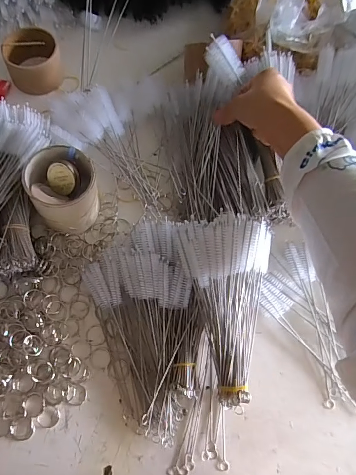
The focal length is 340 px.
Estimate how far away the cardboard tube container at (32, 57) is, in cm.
50.4
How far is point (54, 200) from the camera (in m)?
0.38
